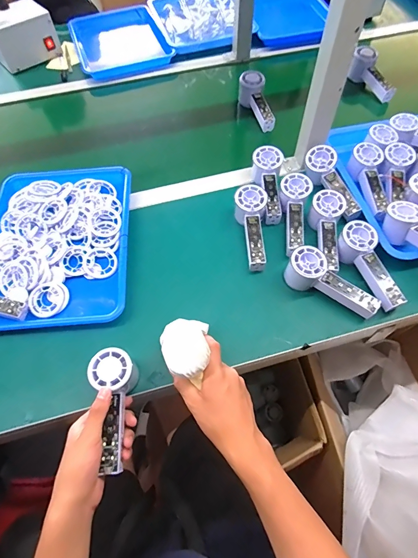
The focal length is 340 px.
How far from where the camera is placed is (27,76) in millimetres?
967

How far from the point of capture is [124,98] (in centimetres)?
107.4

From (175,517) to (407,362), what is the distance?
0.725m

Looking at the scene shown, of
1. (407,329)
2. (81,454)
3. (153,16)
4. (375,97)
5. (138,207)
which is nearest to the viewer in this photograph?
(81,454)

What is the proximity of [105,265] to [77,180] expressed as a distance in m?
0.220

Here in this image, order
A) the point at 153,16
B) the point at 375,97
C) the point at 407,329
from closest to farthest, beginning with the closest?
the point at 375,97 → the point at 407,329 → the point at 153,16

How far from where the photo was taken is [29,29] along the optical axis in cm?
89.9

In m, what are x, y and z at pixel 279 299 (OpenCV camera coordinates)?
(0.121, 0.035, 0.581)

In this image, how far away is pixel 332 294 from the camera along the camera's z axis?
535 mm

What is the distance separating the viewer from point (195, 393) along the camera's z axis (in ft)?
1.443

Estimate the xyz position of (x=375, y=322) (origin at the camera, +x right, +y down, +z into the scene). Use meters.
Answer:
(0.265, 0.070, 0.541)

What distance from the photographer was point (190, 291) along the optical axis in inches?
23.55

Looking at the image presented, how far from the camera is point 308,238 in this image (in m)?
0.624

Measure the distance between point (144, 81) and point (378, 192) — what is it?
716 mm

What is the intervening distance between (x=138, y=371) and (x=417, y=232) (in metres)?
0.499

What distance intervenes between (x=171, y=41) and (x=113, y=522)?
1.164 m

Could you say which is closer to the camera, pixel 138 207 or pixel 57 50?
pixel 138 207

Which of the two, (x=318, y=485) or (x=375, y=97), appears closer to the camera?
(x=375, y=97)

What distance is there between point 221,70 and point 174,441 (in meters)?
1.056

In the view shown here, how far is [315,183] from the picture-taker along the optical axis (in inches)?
26.64

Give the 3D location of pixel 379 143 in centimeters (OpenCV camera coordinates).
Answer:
(33.7, -26.7, 66.9)

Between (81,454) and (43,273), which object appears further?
(43,273)

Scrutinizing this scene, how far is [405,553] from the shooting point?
2.083ft
